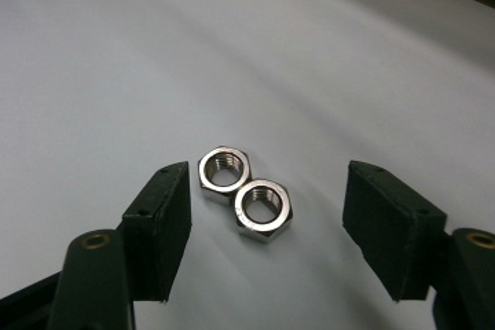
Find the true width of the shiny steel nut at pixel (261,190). 2.0 cm.
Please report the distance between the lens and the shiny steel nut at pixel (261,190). 11.7 cm.
